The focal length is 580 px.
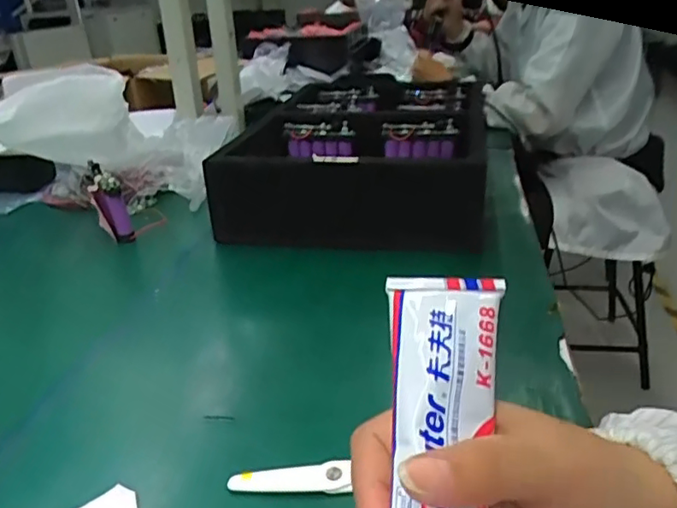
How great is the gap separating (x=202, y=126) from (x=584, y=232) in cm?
88.3

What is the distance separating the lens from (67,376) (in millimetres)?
588

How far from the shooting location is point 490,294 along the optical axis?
23.9cm

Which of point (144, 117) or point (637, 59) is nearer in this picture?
point (144, 117)

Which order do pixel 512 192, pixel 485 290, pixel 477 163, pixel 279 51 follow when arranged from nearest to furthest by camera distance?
pixel 485 290
pixel 477 163
pixel 512 192
pixel 279 51

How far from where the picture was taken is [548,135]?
131.0 centimetres

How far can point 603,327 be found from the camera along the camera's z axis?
5.032ft

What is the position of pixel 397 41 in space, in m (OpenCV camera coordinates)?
(0.188, -0.683, 1.853)

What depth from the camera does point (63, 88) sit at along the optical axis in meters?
0.736

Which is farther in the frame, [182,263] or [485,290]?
[182,263]

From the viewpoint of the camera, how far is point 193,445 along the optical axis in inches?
17.86

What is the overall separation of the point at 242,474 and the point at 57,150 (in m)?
0.603

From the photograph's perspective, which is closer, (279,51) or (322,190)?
(322,190)

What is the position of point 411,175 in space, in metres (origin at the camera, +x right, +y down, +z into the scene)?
(0.092, -0.099, 0.726)

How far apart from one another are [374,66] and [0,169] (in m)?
1.241

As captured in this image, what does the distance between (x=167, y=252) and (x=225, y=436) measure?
37.1 centimetres

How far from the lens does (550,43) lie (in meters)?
1.189

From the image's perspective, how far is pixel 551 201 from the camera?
4.340ft

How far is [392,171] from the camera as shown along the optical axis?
710 millimetres

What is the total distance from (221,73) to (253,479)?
984 mm

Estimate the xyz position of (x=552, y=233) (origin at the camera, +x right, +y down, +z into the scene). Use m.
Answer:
(0.491, -0.048, 1.321)

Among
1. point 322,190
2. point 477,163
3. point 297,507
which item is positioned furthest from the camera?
point 322,190

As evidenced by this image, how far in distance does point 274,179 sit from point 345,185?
9.4cm
